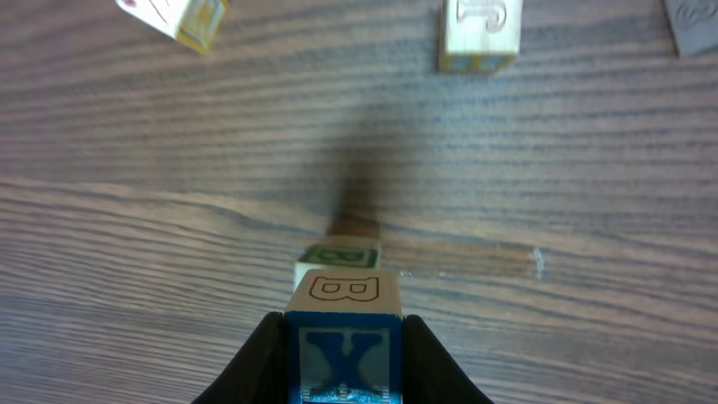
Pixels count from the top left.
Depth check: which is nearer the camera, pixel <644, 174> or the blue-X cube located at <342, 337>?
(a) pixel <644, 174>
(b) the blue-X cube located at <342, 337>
b

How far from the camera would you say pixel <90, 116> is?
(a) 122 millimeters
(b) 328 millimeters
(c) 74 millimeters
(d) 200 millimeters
d

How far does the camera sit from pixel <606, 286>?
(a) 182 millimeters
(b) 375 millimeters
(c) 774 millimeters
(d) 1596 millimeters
a

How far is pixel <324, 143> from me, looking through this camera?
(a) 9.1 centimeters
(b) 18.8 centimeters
b

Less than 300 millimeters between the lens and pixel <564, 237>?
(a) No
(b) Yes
b

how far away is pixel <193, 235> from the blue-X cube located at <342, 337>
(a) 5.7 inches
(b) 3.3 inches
a

